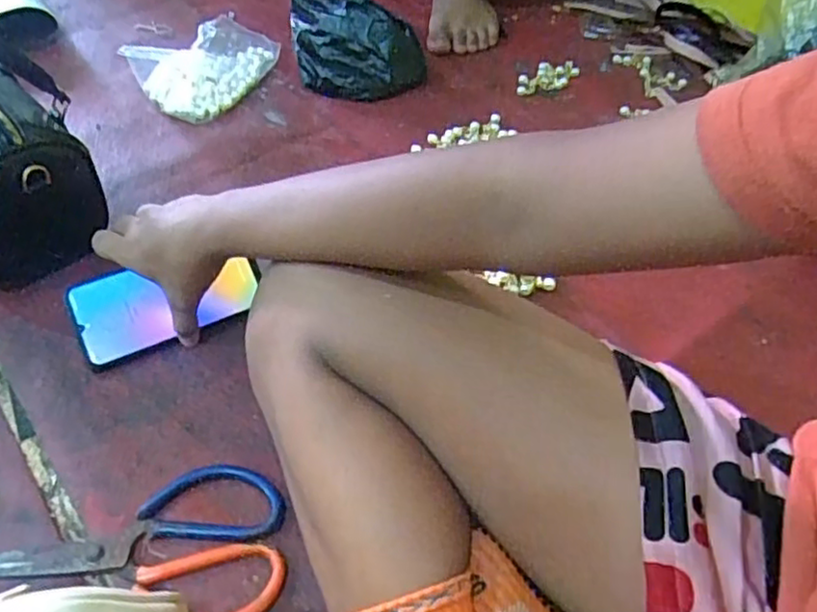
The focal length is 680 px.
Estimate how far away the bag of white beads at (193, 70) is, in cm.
85.7
